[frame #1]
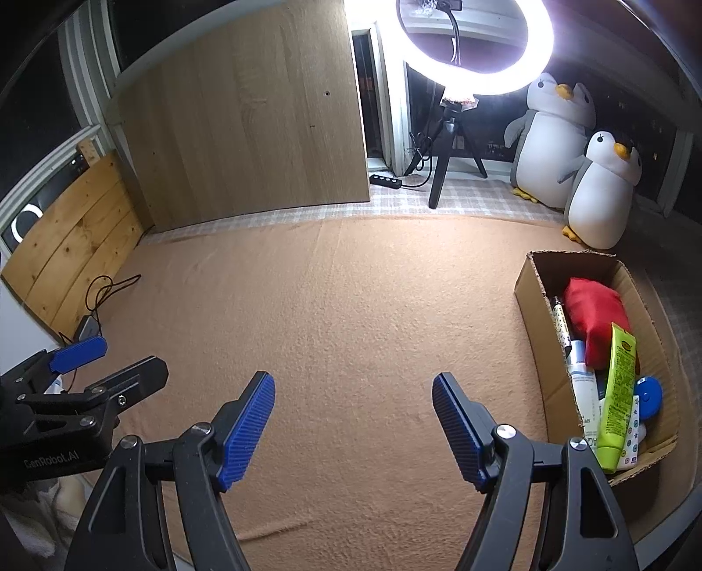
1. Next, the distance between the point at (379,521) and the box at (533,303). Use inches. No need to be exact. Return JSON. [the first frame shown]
{"answer_in": 11}
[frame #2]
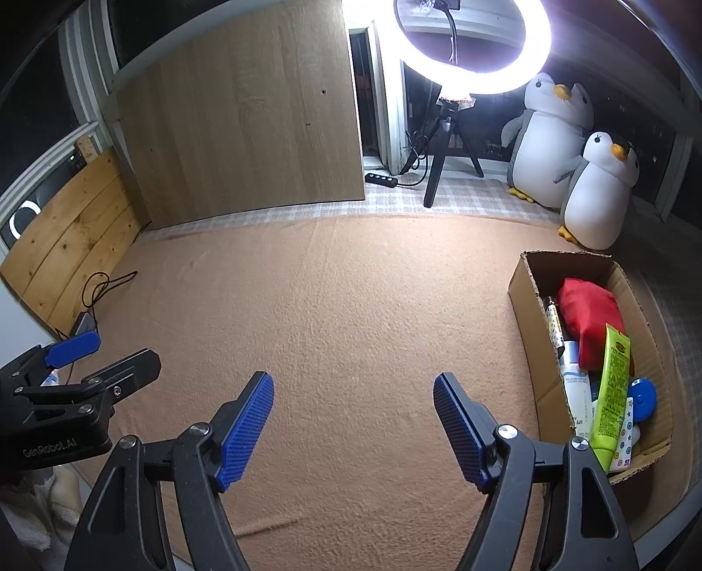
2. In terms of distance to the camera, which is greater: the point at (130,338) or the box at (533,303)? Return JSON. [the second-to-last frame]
{"answer": "point at (130,338)"}
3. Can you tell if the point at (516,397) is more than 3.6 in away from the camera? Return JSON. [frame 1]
{"answer": true}
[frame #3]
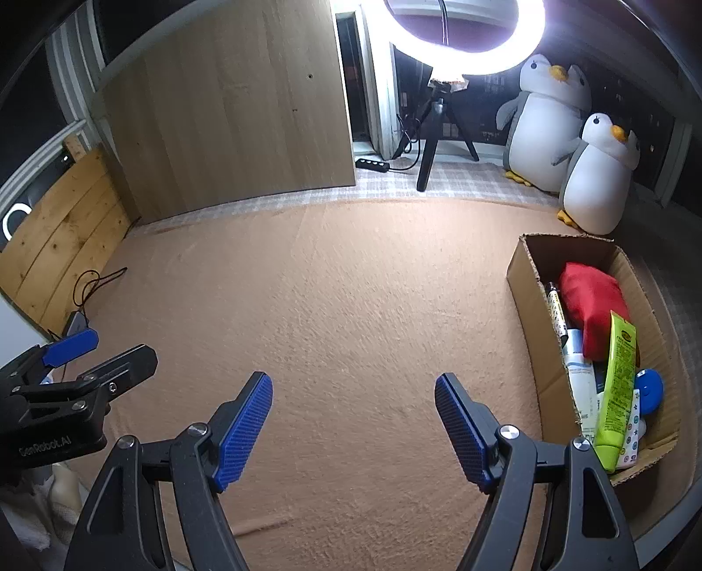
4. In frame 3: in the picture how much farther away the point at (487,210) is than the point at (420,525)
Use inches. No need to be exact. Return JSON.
{"answer_in": 8}
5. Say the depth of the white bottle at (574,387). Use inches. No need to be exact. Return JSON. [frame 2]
{"answer_in": 7}
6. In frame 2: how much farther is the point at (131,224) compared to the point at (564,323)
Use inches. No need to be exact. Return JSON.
{"answer_in": 11}
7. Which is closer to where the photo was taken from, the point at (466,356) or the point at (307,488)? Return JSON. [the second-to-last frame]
{"answer": "point at (307,488)"}
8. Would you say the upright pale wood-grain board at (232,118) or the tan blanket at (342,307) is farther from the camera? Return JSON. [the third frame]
{"answer": "upright pale wood-grain board"}
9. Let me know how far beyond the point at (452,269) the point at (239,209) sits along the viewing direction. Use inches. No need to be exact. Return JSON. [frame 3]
{"answer_in": 6}
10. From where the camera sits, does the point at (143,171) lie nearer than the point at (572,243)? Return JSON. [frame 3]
{"answer": false}
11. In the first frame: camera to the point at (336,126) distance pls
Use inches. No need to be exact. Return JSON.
{"answer_in": 15}
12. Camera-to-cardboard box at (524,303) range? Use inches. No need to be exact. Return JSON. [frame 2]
{"answer_in": 10}
